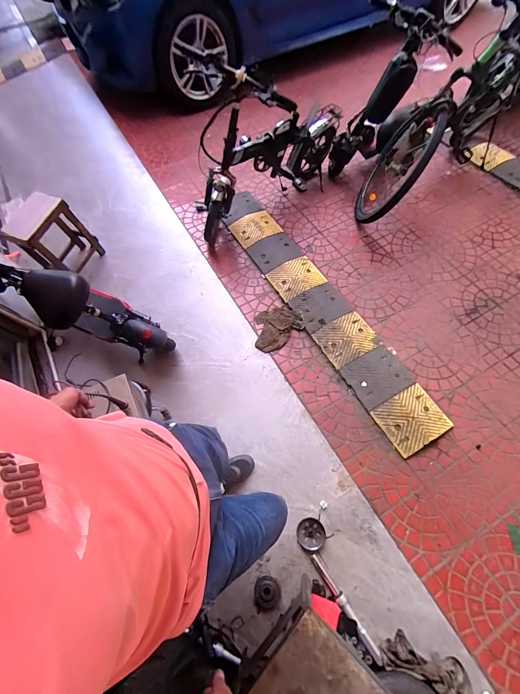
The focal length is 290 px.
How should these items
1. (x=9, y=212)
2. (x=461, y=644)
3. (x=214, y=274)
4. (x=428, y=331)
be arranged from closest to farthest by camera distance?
(x=461, y=644) → (x=428, y=331) → (x=214, y=274) → (x=9, y=212)

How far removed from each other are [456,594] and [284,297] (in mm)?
1505

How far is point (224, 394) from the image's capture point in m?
1.514

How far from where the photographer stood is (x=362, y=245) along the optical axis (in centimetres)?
192.2

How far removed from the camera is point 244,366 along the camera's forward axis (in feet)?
5.117

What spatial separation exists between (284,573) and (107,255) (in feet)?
6.982

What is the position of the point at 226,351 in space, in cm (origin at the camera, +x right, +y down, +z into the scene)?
(-18.2, 3.1, 160.9)

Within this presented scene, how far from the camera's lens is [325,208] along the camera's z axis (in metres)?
2.108

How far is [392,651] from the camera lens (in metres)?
1.002

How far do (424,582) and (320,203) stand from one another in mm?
2181

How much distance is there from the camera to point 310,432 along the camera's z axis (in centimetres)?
137.6

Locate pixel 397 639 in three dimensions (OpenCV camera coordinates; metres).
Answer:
(0.501, 1.068, 1.020)

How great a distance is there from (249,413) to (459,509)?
99.0 cm

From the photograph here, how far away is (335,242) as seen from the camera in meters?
1.949

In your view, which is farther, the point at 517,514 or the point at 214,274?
the point at 214,274

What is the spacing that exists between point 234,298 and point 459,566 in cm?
159.6

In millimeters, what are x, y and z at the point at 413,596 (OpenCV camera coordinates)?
(577, 940, 1060)

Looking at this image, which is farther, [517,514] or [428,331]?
[428,331]

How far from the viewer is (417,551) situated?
1.136 metres

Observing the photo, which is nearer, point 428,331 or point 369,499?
point 369,499

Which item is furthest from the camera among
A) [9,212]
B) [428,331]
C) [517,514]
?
[9,212]

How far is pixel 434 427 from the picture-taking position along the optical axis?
132.5cm

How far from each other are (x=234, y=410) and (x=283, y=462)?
345 millimetres
